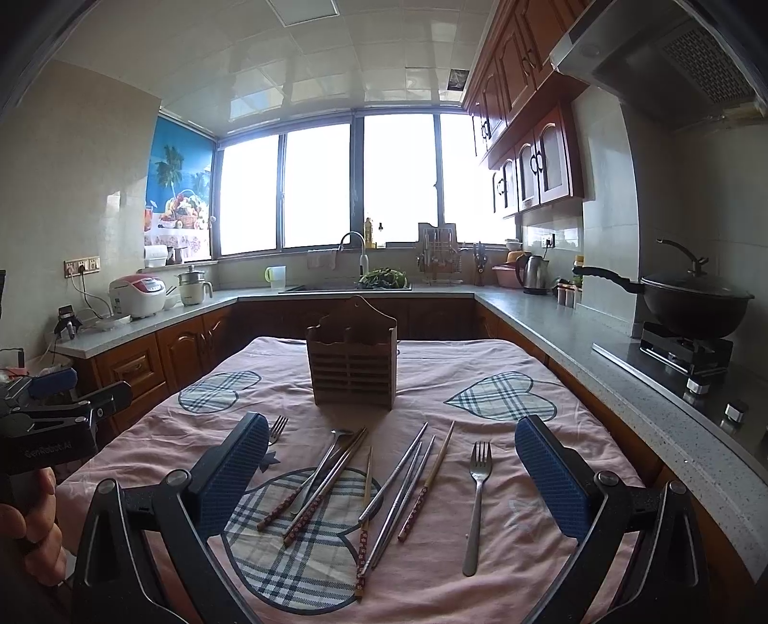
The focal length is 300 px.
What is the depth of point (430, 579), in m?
0.18
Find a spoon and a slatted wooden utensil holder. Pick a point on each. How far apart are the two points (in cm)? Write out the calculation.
Spoon: at (300, 501), depth ≈ 27.7 cm
Slatted wooden utensil holder: at (353, 345), depth ≈ 47.3 cm
Gap across the image ≈ 17.0 cm
Depth gap = 47.3 − 27.7 = 19.6 cm
Total distance = √(gap across the image² + depth gap²) = √(17.0² + 19.6²) = 25.9 cm
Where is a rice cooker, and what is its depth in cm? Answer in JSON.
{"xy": [137, 295], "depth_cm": 99.8}
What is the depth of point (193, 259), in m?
2.01
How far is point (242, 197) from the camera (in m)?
2.22
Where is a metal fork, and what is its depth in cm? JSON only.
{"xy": [481, 462], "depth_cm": 33.3}
